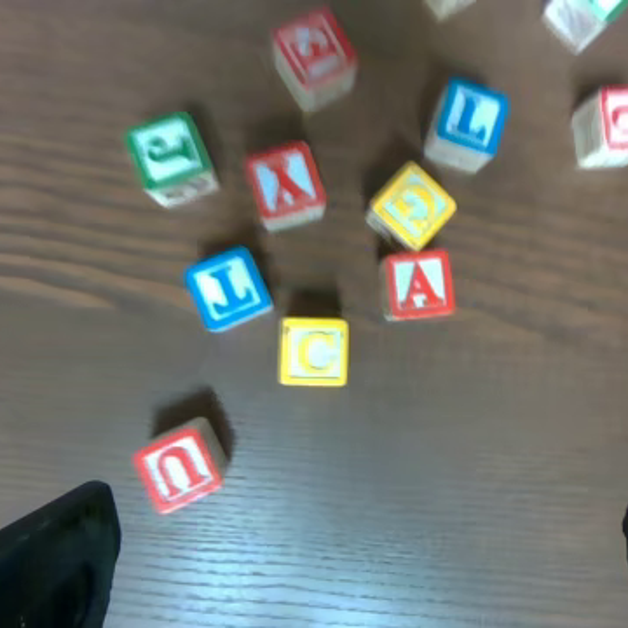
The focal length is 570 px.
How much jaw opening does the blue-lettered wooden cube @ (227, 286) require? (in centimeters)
3.0 cm
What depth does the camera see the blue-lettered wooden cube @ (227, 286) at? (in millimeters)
253 mm
